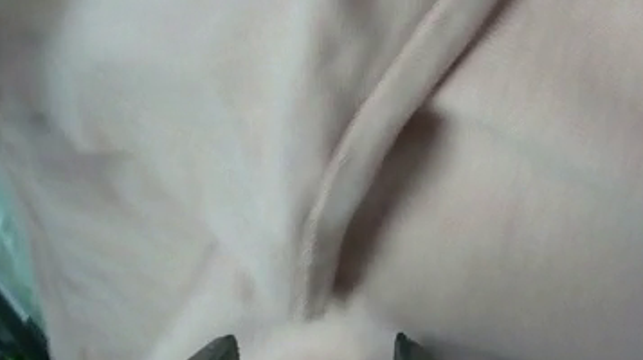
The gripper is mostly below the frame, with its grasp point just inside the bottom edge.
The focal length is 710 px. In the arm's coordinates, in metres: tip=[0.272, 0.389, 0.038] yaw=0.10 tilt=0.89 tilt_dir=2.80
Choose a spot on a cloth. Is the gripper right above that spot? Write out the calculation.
Cloth: at (543, 107)
Spot straight below the gripper: (375, 321)
Gap right in the picture: about 0.036 m
Gap up in the picture: about 0.059 m
Picture right, in the arm's axes = (cos(yaw), sin(yaw)) = (cos(0.10), sin(0.10)) = (0.995, 0.100)
Picture up, in the arm's axes = (-sin(yaw), cos(yaw)) = (-0.100, 0.995)
Move = gap right * picture right + gap up * picture up = 0.036 * (0.995, 0.100) + 0.059 * (-0.100, 0.995) = (0.030, 0.062) m
New position = tip + move = (0.272, 0.389) + (0.030, 0.062) = (0.302, 0.451) m
Distance to move = sqrt(0.030^2 + 0.062^2) = 0.069 m
Lined up (within 0.02 m)? 0.069 >= 0.02, so no
